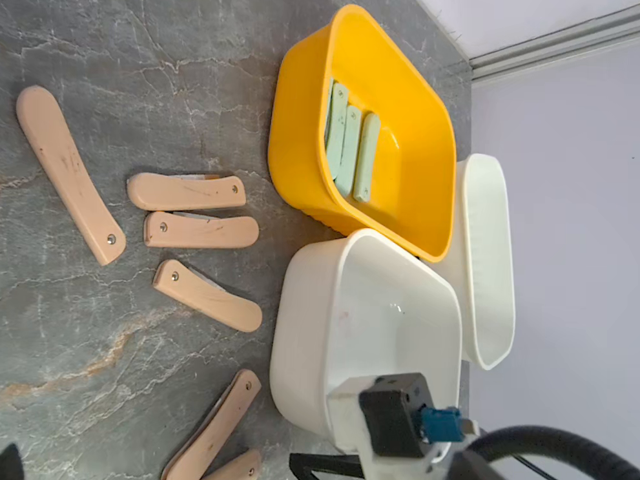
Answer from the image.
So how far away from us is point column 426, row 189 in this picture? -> approximately 523 millimetres
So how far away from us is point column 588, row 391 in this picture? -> approximately 726 millimetres
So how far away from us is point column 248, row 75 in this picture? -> approximately 354 millimetres
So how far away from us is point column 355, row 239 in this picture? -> approximately 357 millimetres
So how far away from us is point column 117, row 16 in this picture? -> approximately 255 millimetres
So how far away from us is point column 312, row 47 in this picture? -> approximately 349 millimetres
